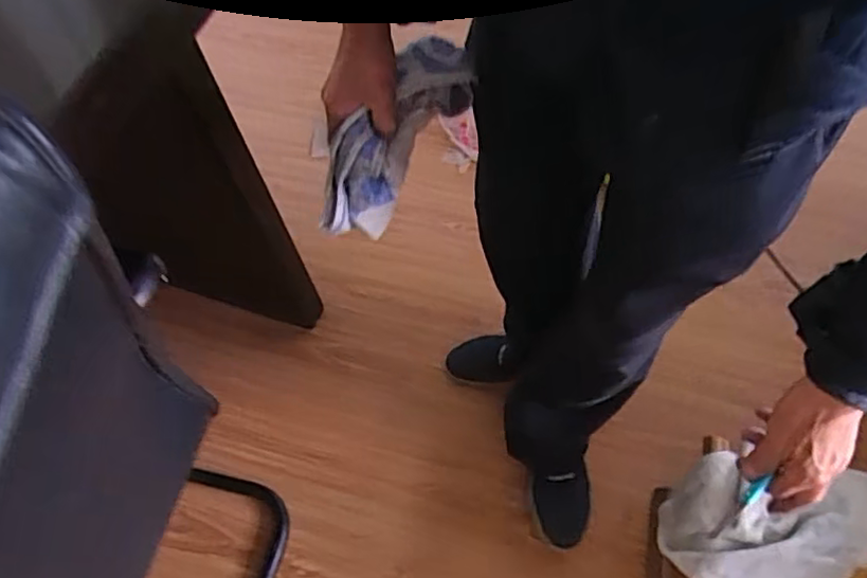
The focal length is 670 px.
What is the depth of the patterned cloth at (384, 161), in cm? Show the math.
Endpoints: (453, 42), (322, 228)
True size ≈ 23.2 cm
Size in pixels = √((453 − 322)² + (228 − 42)²) = 228 px
Distance = focal length × true size ÷ size in pixels = 670 × 23.2 ÷ 228 = 68.2 cm
